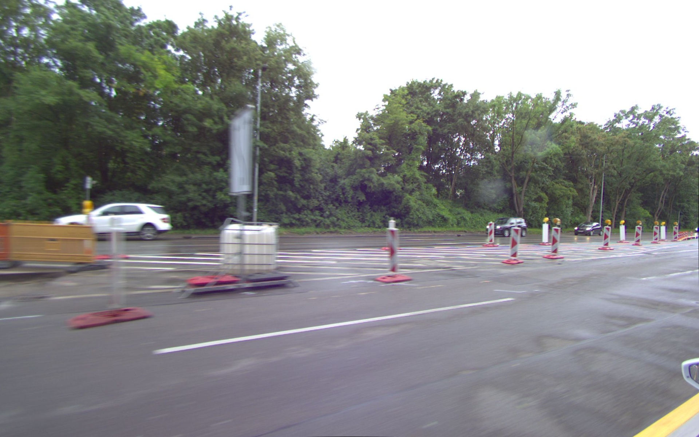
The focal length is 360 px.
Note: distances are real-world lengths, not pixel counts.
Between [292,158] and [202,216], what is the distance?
6.85 m

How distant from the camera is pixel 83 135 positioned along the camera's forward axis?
20.8 m

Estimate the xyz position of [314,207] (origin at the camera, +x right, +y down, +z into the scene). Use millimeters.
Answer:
(-2858, -989, 26906)

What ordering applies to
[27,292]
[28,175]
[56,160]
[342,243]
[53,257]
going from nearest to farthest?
[27,292], [53,257], [342,243], [28,175], [56,160]

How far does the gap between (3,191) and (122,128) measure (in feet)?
22.2

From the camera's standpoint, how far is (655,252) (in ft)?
59.1

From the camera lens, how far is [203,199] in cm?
2172

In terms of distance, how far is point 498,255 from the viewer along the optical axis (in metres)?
14.0

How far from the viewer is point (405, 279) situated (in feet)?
28.3

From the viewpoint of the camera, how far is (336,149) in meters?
34.8

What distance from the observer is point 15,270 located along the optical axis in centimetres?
823

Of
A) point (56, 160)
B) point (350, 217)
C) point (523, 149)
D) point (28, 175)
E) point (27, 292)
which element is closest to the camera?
point (27, 292)

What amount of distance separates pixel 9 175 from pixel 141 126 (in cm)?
707

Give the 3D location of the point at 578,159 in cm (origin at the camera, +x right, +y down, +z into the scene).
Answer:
(3076, -806, 4870)

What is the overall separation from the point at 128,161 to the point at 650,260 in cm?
2801

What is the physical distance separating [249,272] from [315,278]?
164 centimetres

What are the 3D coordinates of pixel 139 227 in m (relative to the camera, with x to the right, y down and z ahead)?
(-10.37, 0.28, 17.49)

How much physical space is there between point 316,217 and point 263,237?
1832 cm

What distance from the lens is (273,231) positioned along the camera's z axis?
864 cm

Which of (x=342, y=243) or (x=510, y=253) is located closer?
(x=510, y=253)

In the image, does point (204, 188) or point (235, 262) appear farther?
point (204, 188)

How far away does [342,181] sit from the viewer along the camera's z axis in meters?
28.2

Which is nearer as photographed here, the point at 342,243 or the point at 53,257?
the point at 53,257
